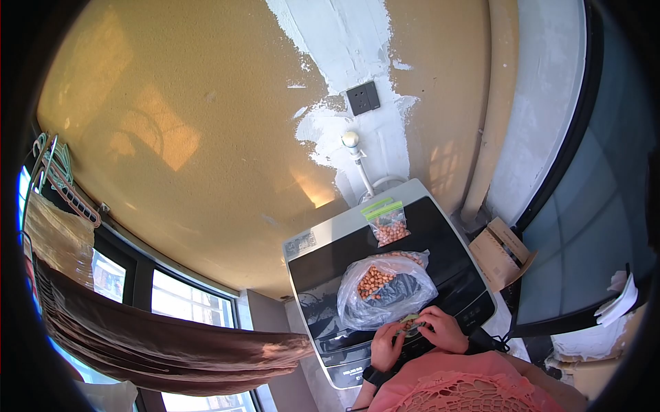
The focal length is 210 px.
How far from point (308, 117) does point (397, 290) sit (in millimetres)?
542

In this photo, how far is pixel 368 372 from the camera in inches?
13.67

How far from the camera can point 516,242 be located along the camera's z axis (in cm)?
87.8

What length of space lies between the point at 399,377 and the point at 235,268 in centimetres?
96.2

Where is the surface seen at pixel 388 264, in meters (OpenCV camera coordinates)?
(0.115, 0.155, 0.500)

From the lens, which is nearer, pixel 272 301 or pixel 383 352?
pixel 383 352

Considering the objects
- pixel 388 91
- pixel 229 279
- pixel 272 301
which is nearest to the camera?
pixel 388 91

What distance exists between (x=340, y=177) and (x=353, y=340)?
1.901 feet

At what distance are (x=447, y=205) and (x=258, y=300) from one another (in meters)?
1.41

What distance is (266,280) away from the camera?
1.18 m

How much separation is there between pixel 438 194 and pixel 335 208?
0.63 metres

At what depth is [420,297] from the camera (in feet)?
1.58

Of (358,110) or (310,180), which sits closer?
(358,110)

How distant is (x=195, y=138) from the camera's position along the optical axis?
45.5cm

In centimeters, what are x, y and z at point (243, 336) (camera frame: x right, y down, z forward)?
(-21.0, 29.0, 34.7)

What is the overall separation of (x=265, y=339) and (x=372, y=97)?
711mm

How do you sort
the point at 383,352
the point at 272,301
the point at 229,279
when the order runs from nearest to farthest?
the point at 383,352 → the point at 229,279 → the point at 272,301

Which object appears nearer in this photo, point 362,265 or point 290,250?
point 362,265

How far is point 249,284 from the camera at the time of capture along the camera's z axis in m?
1.15

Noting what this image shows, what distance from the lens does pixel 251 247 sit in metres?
0.89

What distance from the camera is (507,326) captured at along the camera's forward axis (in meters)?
0.83

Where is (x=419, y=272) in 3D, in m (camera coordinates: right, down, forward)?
(0.194, 0.177, 0.482)

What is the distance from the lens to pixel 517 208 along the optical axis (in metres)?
0.90
